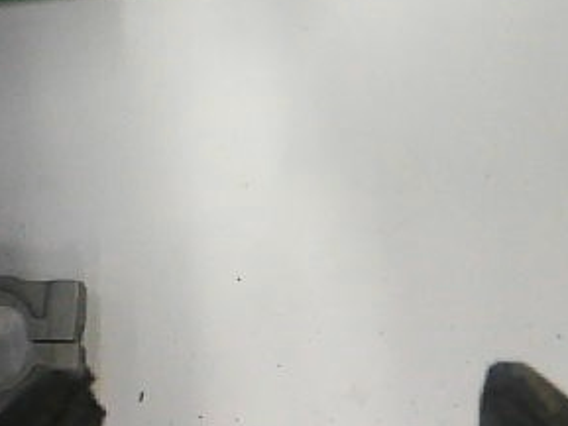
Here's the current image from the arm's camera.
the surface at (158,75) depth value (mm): 324
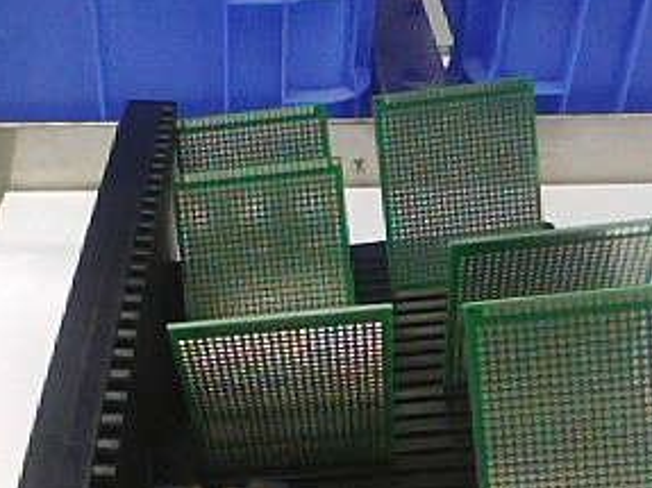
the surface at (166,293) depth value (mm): 352
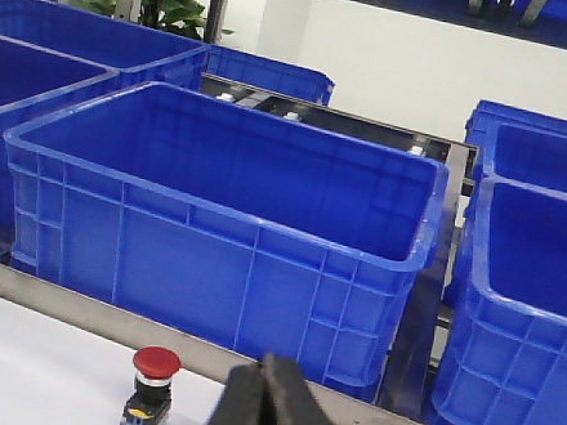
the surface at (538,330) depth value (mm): 520
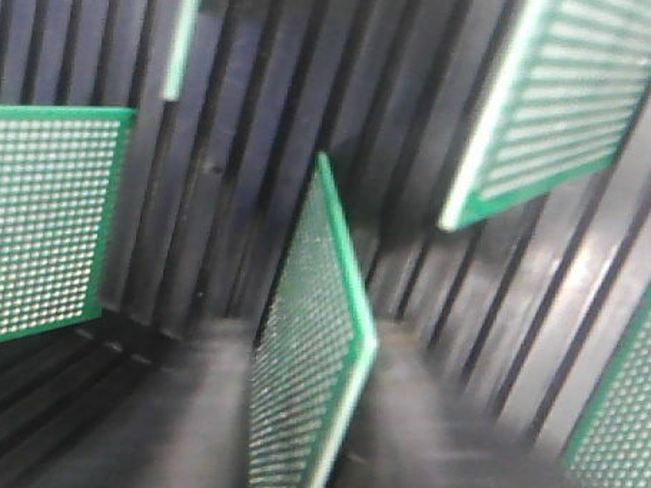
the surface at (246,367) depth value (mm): 96
